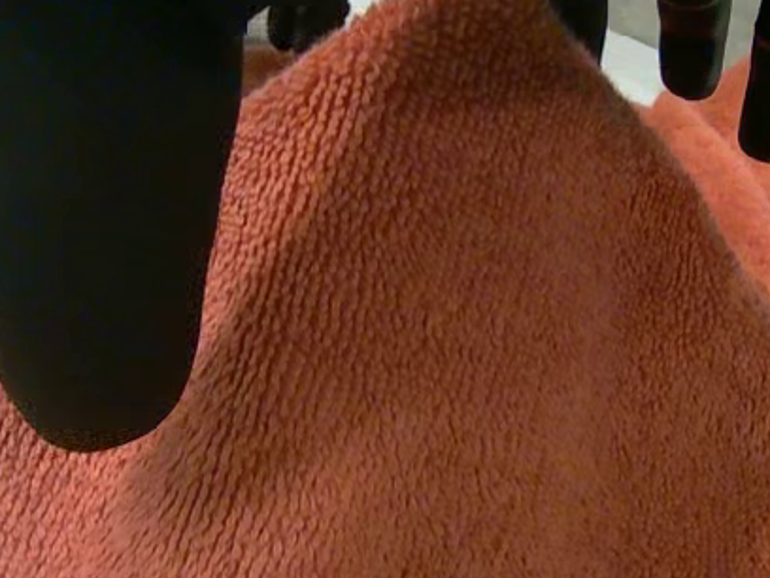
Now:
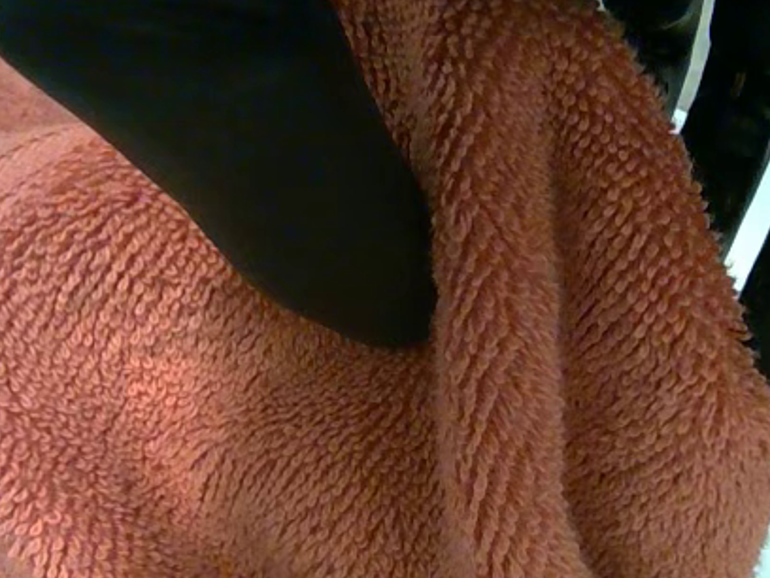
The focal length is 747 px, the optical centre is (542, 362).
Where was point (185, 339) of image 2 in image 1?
out of view
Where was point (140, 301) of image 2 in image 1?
out of view
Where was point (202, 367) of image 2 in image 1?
out of view
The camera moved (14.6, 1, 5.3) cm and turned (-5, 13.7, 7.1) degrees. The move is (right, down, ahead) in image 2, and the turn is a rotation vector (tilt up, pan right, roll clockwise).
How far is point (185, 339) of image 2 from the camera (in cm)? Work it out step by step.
Match in image 1: out of view, so can't triangulate
Estimated depth ≈ 10.7 cm
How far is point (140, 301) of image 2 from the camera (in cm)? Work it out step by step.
Match in image 1: out of view, so can't triangulate
Estimated depth ≈ 10.6 cm
